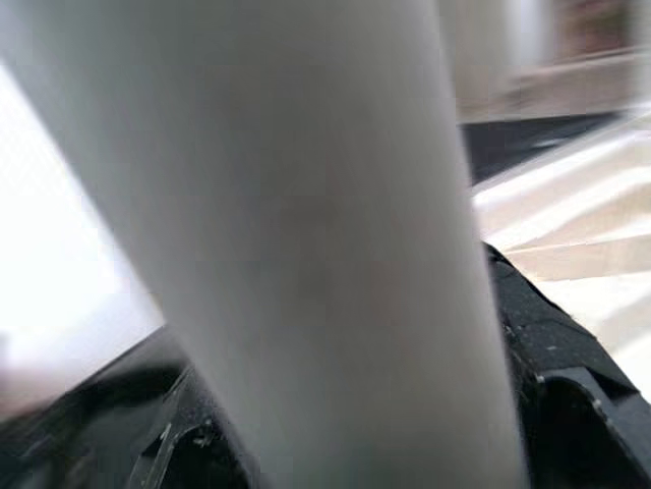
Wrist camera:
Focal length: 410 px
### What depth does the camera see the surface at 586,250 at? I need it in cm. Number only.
43

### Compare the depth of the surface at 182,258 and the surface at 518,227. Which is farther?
surface at 518,227

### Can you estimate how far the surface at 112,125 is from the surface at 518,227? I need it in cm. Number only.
52

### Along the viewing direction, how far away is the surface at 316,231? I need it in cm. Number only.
6

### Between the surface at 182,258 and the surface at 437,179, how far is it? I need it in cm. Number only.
4

